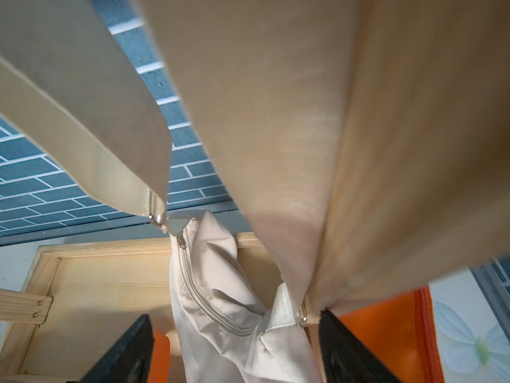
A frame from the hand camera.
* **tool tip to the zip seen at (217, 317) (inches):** 10.0
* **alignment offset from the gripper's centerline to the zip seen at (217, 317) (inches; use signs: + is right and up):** -0.8, -8.0
